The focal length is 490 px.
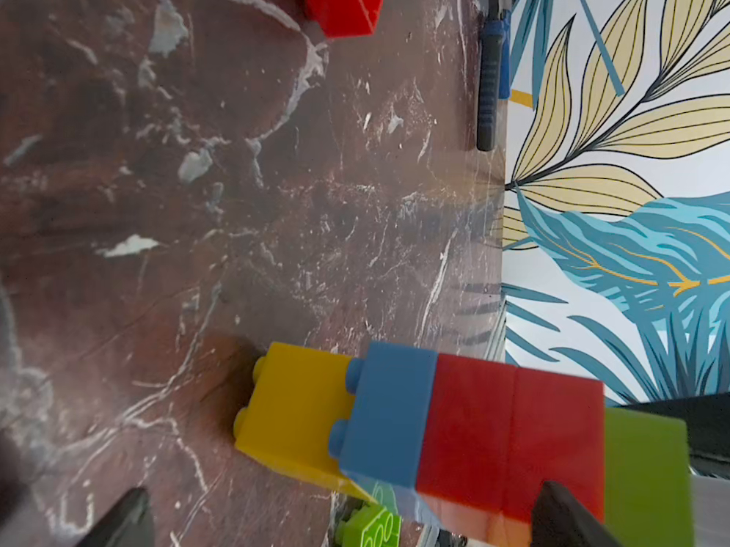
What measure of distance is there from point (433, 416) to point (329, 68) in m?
0.132

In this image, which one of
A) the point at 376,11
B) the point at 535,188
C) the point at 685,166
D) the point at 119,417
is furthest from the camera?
the point at 535,188

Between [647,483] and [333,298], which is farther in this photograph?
[333,298]

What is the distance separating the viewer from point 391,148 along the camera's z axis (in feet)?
0.865

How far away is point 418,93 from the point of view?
29.8cm

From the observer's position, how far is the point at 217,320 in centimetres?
14.5

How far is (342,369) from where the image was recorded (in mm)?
151

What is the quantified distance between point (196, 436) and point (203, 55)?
0.099m

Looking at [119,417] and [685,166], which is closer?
[119,417]

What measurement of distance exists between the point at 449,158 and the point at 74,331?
0.329 meters

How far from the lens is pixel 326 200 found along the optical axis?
0.200 m

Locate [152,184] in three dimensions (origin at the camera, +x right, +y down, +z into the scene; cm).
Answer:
(-5.1, -2.0, 11.5)

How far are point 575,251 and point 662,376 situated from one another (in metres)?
0.211

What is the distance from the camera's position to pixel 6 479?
93 mm

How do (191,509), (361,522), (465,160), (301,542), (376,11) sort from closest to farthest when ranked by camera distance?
(191,509)
(376,11)
(301,542)
(361,522)
(465,160)

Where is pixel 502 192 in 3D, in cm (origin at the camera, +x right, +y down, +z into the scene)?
(18.8, -10.7, 68.4)

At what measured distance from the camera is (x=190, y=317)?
134 mm

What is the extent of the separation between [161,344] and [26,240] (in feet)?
0.144

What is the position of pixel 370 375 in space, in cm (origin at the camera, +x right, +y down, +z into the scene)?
(0.1, 2.4, 13.1)

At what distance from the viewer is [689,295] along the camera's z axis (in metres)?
0.704

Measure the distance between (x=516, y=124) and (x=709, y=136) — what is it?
0.234m

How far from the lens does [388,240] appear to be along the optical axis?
275 millimetres

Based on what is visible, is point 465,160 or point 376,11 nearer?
point 376,11
